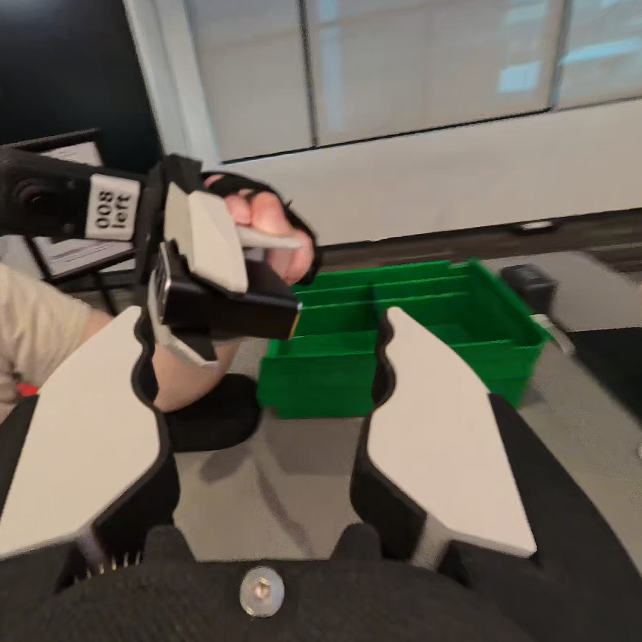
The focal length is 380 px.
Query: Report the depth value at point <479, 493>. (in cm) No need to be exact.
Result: 7 cm.
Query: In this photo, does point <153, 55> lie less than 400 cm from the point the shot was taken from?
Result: Yes.
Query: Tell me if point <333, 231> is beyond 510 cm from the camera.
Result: No.
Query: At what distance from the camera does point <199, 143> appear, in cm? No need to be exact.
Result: 264 cm.
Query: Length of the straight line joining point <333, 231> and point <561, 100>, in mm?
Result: 1649 mm.
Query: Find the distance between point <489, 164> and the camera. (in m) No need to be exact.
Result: 2.86 m.
